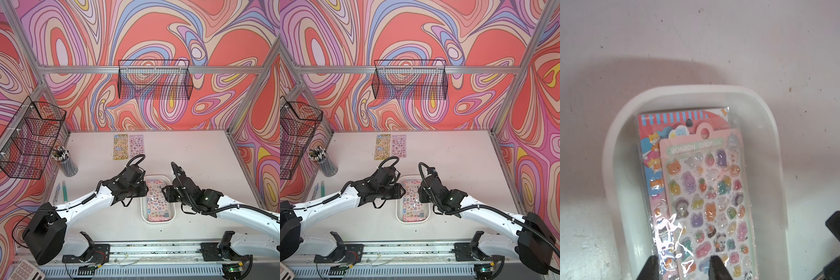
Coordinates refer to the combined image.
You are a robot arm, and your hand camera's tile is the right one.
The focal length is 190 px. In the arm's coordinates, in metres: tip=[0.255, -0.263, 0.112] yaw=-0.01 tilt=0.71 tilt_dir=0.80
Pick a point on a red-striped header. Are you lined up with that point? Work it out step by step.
Red-striped header: pixel (675, 119)
Spot straight below the gripper: (631, 221)
Error right in the picture ~ 0.027 m
Error up in the picture ~ 0.087 m
Picture right, in the arm's axes = (cos(yaw), sin(yaw)) = (cos(-0.01), sin(-0.01)) = (1.000, -0.010)
Picture up, in the arm's axes = (-sin(yaw), cos(yaw)) = (0.010, 1.000)
Move = error right * picture right + error up * picture up = 0.027 * (1.000, -0.010) + 0.087 * (0.010, 1.000) = (0.028, 0.087) m
Target = tip + move = (0.255, -0.263) + (0.028, 0.087) = (0.283, -0.176) m
Length of the move = sqrt(0.028**2 + 0.087**2) = 0.091 m
Lined up (within 0.02 m)? 0.091 >= 0.02, so no
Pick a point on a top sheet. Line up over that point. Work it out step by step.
Top sheet: pixel (706, 201)
Spot straight below the gripper: (631, 221)
Error right in the picture ~ 0.064 m
Error up in the picture ~ 0.018 m
Picture right, in the arm's axes = (cos(yaw), sin(yaw)) = (cos(-0.01), sin(-0.01)) = (1.000, -0.010)
Picture up, in the arm's axes = (-sin(yaw), cos(yaw)) = (0.010, 1.000)
Move = error right * picture right + error up * picture up = 0.064 * (1.000, -0.010) + 0.018 * (0.010, 1.000) = (0.064, 0.017) m
Target = tip + move = (0.255, -0.263) + (0.064, 0.017) = (0.319, -0.246) m
Length of the move = sqrt(0.064**2 + 0.017**2) = 0.066 m
Lined up already (within 0.02 m)? 0.066 >= 0.02, so no
